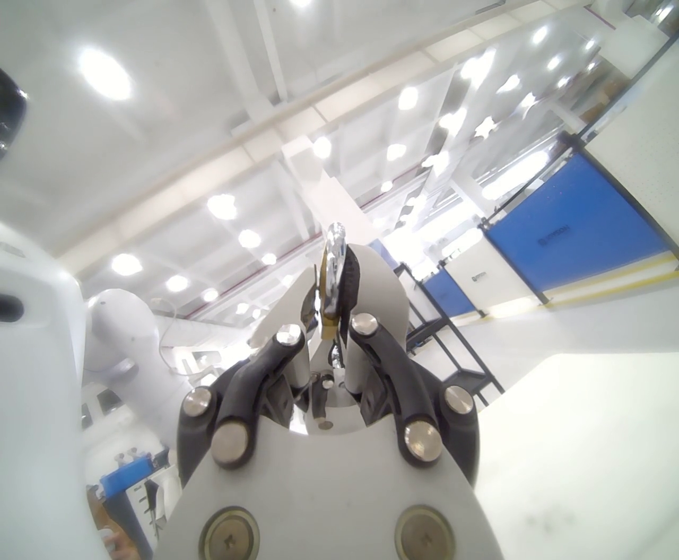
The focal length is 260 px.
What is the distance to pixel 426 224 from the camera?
18.949 feet

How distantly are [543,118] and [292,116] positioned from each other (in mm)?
4919

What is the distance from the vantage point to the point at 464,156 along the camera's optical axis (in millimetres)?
4652

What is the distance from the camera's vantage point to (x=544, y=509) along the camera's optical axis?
0.272m

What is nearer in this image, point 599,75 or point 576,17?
point 576,17

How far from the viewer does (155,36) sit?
163.1cm

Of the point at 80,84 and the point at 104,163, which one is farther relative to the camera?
the point at 104,163

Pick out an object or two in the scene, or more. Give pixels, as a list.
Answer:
- small brass padlock [325,318]
- silver shackle [336,245]

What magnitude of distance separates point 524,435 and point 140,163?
3.097 meters

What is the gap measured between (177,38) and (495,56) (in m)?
3.558

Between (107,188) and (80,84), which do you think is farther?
(107,188)

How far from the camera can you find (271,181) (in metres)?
3.270

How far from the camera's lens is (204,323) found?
525.5cm

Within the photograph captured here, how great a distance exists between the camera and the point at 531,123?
14.799ft

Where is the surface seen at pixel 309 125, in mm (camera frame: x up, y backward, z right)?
(1408, -2518, -246)

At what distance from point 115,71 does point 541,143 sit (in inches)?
250.12

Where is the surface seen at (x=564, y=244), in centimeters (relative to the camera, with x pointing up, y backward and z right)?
(21.1, -223.9, 211.9)

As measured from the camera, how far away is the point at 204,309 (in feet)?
15.766
